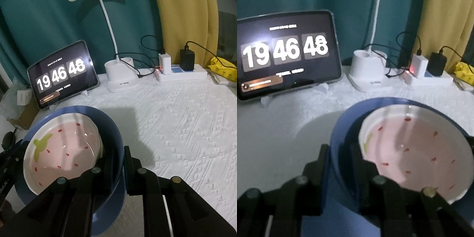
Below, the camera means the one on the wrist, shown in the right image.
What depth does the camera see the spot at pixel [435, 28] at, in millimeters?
382 millimeters from the camera.
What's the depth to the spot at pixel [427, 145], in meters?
The spot at pixel [427, 145] sits about 0.176 meters away.
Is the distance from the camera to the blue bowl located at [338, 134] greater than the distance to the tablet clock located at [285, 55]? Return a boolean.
false
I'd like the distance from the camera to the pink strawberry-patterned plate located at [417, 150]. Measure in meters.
It's 0.181 meters away.
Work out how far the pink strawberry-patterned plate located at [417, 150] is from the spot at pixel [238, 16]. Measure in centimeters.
Looks like 46.2 centimeters.
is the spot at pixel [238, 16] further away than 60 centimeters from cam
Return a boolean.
false
